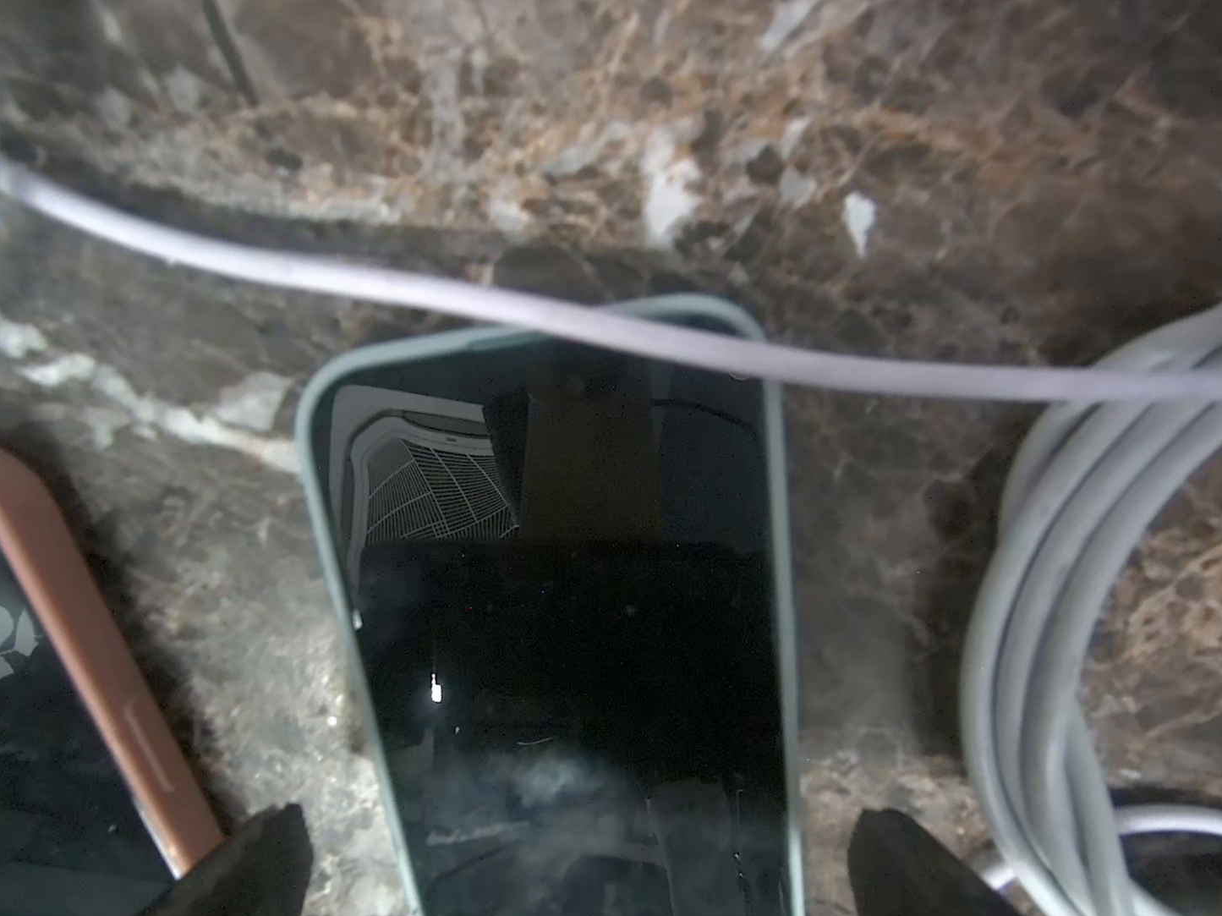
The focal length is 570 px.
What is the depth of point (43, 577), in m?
0.09
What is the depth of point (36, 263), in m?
0.09
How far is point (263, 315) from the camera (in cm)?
9.4
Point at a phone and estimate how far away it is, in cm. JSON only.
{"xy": [549, 512], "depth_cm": 9.6}
